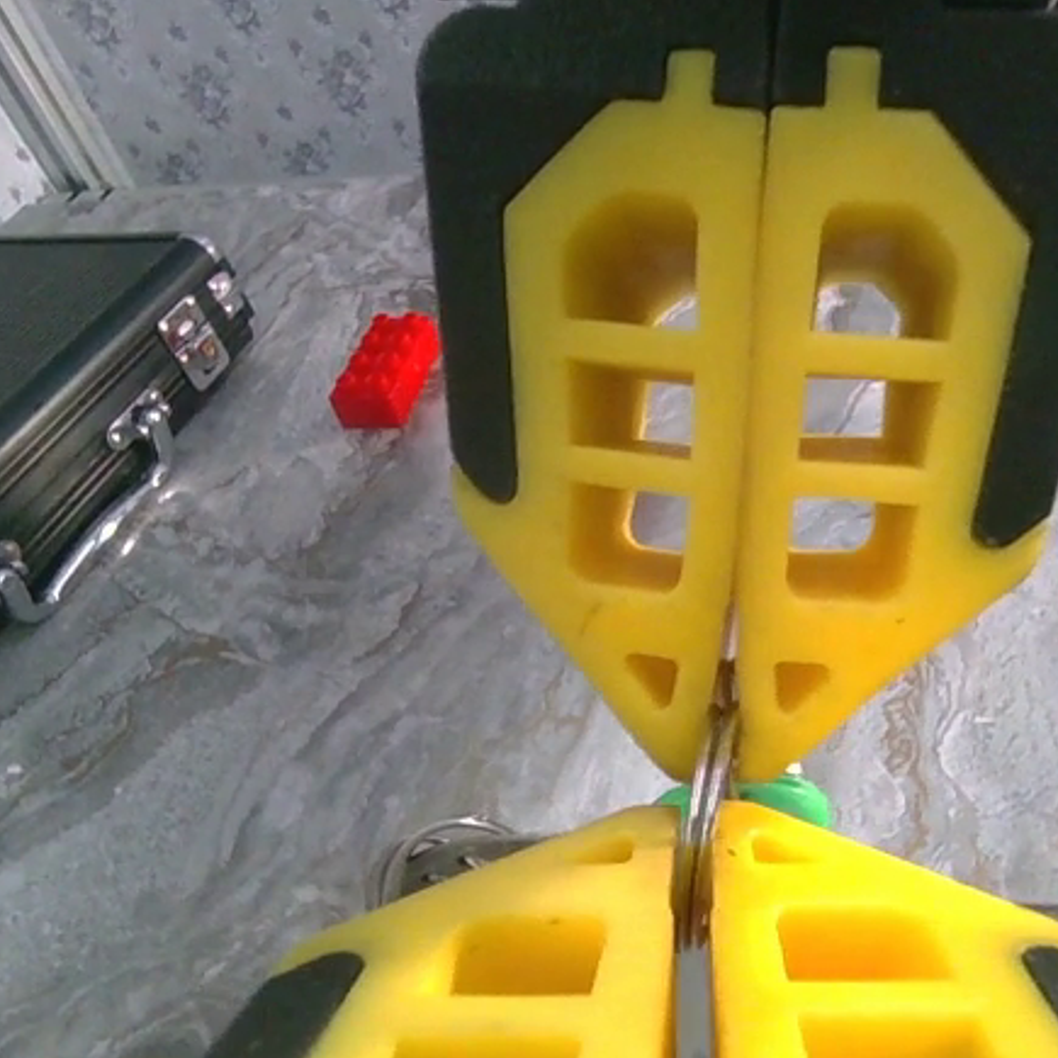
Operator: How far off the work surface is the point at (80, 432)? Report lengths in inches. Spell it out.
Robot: two inches
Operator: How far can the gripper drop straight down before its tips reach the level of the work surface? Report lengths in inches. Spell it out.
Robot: seven inches
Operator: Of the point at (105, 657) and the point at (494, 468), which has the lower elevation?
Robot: the point at (105, 657)
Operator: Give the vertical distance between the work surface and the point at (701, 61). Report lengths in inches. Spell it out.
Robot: ten inches
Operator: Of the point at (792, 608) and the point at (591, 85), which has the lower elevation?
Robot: the point at (792, 608)
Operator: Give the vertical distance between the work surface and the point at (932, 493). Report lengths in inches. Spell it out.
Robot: nine inches
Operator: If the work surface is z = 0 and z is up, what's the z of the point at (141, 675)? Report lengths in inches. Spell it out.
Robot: zero inches
